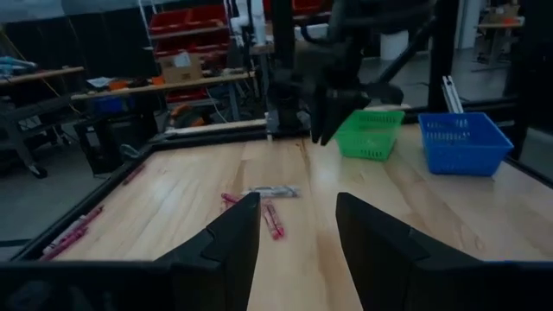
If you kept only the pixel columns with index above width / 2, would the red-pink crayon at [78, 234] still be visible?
No.
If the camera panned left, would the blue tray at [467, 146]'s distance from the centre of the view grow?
Yes.
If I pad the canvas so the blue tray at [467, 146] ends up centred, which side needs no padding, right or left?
Left.
